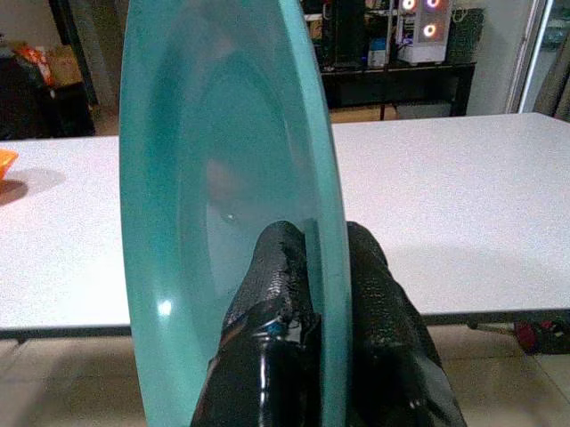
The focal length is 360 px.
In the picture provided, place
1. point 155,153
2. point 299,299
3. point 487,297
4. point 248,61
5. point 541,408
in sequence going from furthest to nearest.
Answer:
point 541,408 → point 487,297 → point 155,153 → point 248,61 → point 299,299

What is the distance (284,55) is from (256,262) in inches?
1.57

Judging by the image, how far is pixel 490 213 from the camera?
43.6 cm

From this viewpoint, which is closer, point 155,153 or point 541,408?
point 155,153

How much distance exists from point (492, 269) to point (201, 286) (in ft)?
0.947

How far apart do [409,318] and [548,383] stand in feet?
3.784

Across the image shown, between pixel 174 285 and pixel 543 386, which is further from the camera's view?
pixel 543 386

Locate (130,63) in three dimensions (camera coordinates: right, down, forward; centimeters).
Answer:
(-6.6, -6.2, 15.4)

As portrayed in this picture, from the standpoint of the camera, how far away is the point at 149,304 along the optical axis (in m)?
0.195

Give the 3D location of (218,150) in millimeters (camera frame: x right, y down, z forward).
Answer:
(-26, -23, 143)

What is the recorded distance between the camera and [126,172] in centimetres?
18.8

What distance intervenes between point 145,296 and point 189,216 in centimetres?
5.3

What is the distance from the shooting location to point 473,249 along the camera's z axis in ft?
1.221

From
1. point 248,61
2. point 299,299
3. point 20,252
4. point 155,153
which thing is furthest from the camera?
point 20,252

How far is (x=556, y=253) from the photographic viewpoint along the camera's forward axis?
1.167 feet

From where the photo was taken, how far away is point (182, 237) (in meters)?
0.193

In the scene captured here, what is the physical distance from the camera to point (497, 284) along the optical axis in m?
0.323

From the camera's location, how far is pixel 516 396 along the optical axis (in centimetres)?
89.8

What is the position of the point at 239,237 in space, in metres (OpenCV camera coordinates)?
(-0.018, 0.011, 0.139)

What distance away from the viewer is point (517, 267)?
341 millimetres

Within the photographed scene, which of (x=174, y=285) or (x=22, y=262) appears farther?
(x=22, y=262)

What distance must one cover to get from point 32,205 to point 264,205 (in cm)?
56.8

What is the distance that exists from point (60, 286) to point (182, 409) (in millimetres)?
254
